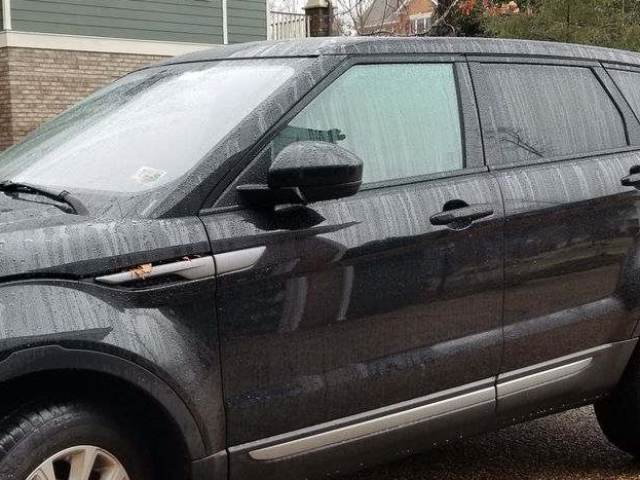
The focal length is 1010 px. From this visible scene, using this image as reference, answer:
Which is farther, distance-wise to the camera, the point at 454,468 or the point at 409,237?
the point at 454,468

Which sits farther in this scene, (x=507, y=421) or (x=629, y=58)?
(x=629, y=58)

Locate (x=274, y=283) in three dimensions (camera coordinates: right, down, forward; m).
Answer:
(-0.14, 0.13, 3.06)

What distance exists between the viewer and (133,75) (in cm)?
410

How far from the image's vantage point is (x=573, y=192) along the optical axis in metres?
3.97

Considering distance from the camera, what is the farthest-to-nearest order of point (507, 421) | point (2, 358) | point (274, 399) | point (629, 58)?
point (629, 58) → point (507, 421) → point (274, 399) → point (2, 358)

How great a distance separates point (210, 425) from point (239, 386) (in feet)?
0.49

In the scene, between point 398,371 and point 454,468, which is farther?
point 454,468

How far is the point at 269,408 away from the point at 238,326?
285 mm

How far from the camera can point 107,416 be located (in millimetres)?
2771

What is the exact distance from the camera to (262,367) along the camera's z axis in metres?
3.05

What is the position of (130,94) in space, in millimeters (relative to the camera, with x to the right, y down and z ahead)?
(-708, -544, 3788)

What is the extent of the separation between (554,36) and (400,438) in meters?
9.12

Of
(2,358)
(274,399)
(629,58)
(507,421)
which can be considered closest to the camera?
(2,358)

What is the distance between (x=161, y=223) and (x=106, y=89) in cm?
132

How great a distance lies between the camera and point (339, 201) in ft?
10.8

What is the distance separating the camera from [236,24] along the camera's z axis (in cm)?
2060

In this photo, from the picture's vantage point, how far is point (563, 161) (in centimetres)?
405

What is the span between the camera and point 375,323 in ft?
10.9

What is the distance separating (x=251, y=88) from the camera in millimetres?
3370

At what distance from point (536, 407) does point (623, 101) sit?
1.41 m

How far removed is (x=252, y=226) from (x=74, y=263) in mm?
581

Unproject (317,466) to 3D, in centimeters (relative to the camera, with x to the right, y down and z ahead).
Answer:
(-1, 73, 323)
